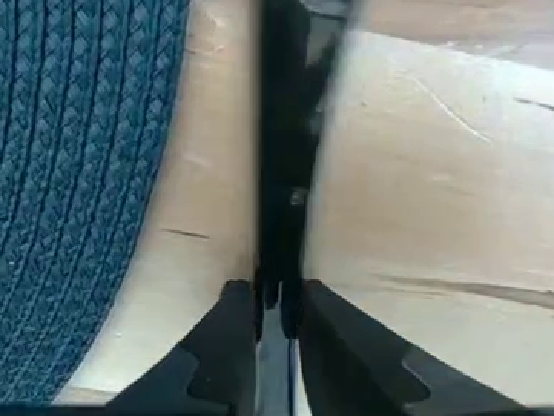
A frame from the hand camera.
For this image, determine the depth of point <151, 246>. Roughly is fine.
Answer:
~10 centimetres.
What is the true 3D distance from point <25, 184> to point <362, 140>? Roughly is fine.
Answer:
~7 centimetres.
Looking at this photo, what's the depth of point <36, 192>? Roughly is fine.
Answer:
~9 centimetres.
